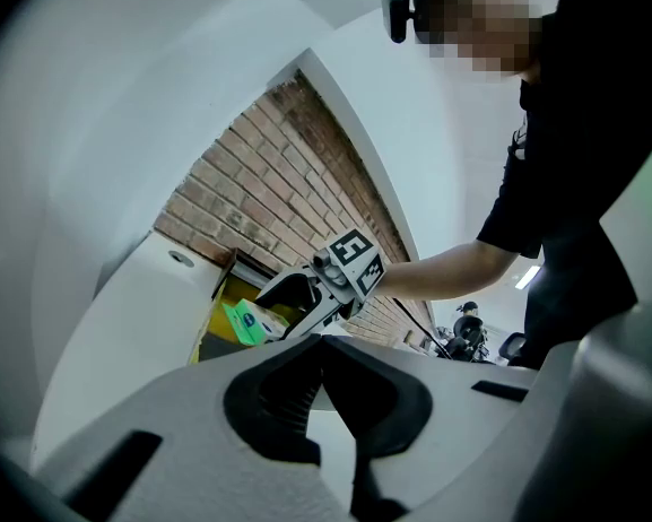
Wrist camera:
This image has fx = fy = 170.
Answer this for the image: pixel column 199, row 257 closer to the camera than the package at column 246, row 322?
nope
which is nearer, pixel column 301, row 257 or pixel column 162, row 307
Use a full sentence.
Of the two, pixel column 301, row 257 and pixel column 162, row 307, the one nearest the camera is pixel column 162, row 307.
In terms of distance from the camera, does pixel column 197, row 209 exceed pixel column 387, row 182?
nope
